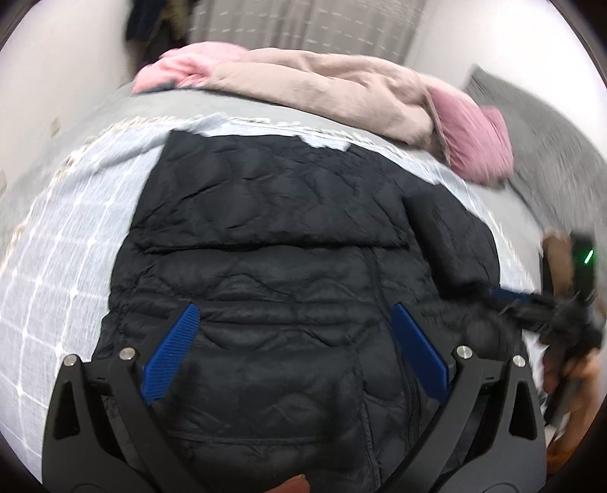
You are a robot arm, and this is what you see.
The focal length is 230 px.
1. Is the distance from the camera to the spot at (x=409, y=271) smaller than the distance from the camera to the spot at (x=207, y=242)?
no
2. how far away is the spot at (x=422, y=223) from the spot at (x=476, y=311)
0.156 m
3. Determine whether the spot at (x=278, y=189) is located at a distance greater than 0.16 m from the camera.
yes
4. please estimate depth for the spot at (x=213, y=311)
0.182 m
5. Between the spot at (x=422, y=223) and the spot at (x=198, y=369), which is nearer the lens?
the spot at (x=198, y=369)
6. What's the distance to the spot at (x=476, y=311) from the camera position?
0.248 m
